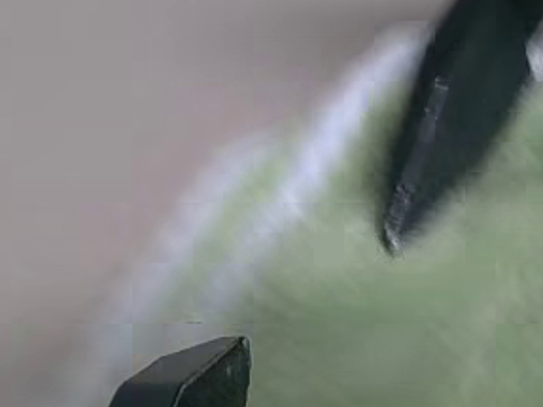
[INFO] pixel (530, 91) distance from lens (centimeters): 16
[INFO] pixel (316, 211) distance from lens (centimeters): 17
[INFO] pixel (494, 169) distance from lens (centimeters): 16
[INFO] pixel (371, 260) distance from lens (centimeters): 16
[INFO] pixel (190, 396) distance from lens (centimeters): 8
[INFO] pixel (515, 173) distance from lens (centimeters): 16
